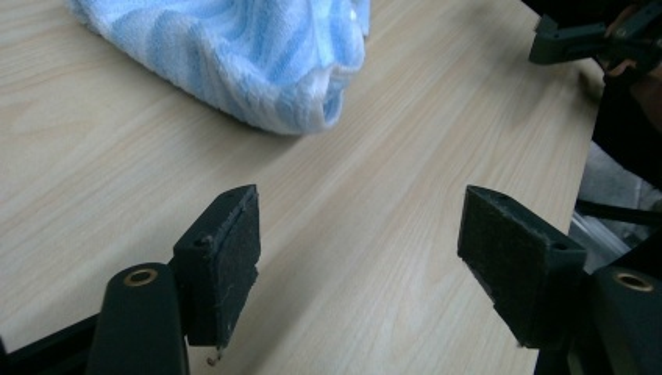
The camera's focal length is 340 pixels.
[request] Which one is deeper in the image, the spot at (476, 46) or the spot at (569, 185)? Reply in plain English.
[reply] Seen from the camera, of the spot at (569, 185) and the spot at (476, 46) the further one is the spot at (476, 46).
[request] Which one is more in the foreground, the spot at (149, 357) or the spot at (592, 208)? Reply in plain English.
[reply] For the spot at (149, 357) versus the spot at (592, 208), closer to the camera is the spot at (149, 357).
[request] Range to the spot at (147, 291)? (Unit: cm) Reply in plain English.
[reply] The spot at (147, 291) sits 6.2 cm from the camera.
